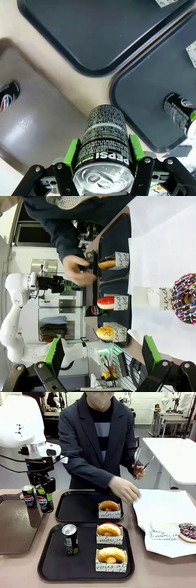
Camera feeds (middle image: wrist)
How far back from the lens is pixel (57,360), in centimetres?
11.2 cm

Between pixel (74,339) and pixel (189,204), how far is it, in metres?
3.926 m

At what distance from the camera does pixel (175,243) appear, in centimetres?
28.8 cm

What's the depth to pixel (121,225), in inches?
22.3 in

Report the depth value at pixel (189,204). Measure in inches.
9.1 in

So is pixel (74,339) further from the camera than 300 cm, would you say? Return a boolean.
True

